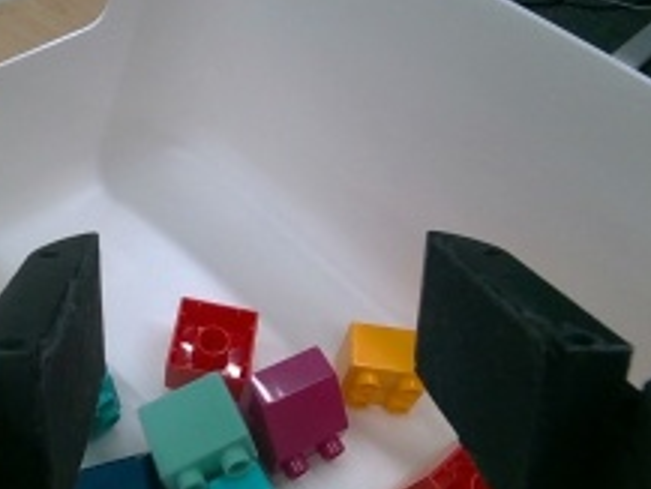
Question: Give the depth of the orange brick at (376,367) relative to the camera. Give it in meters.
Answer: About 0.248 meters.

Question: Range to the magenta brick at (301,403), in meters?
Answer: About 0.232 meters.

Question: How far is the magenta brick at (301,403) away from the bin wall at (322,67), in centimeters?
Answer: About 12.8 centimeters.

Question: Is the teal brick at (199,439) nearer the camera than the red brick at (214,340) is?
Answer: Yes.

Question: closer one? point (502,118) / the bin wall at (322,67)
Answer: Point (502,118).

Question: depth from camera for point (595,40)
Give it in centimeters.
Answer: About 174.5 centimeters.

